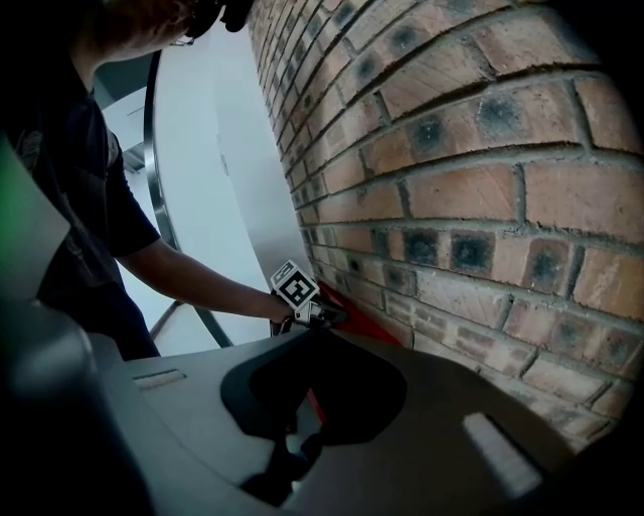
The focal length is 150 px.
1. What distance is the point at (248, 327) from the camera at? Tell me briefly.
Looks like 0.684 metres.
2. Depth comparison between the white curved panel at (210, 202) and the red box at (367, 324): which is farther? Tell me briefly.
The white curved panel, I'd say.
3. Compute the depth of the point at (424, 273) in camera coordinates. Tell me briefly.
0.180 metres from the camera.
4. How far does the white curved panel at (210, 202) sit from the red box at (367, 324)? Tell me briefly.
Just about 0.717 metres.
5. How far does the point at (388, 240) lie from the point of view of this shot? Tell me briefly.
Estimated at 0.217 metres.
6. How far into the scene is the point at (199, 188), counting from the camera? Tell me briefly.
The depth is 0.514 metres.
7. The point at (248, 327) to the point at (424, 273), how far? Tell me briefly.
Roughly 0.787 metres.
